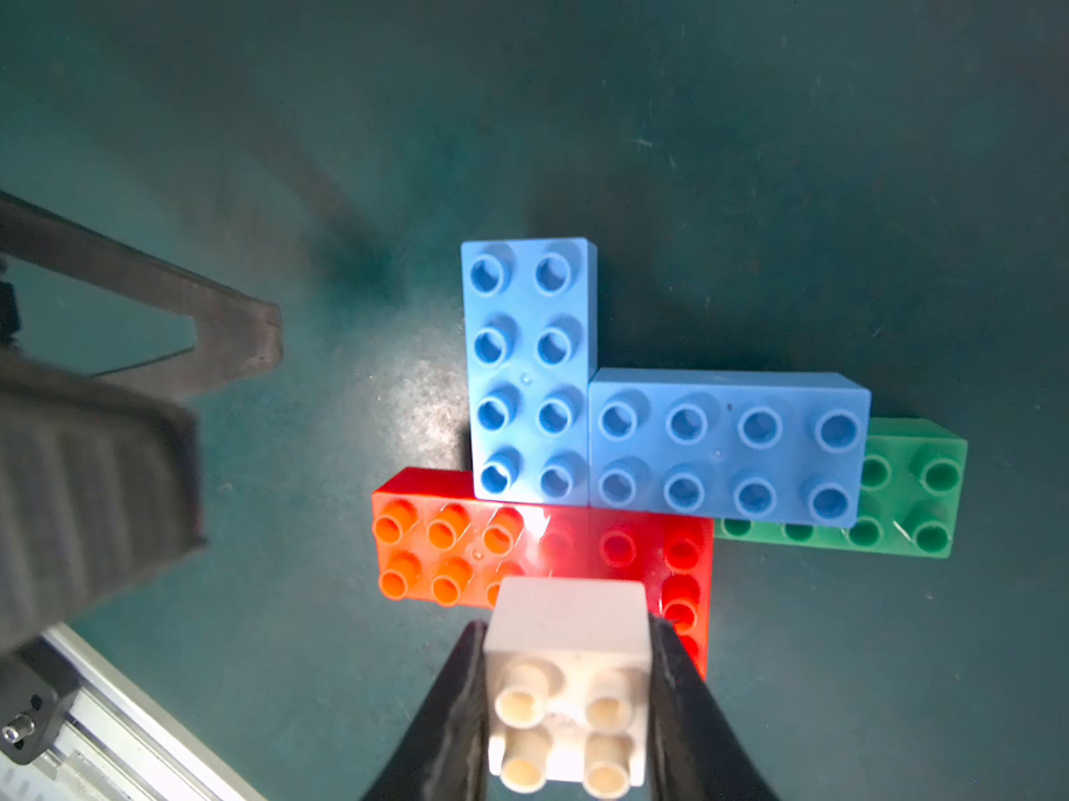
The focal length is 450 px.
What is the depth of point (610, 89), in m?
0.137
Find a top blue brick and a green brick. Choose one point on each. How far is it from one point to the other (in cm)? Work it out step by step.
Top blue brick: at (747, 446), depth ≈ 11.0 cm
Green brick: at (912, 471), depth ≈ 11.9 cm
Gap across the image ≈ 4.8 cm
Depth gap = 11.9 − 11.0 = 0.9 cm
Straight-line distance = √(gap across the image² + depth gap²) = √(4.8² + 0.9²) = 4.9 cm
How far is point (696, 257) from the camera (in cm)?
14.1
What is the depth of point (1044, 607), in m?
0.142
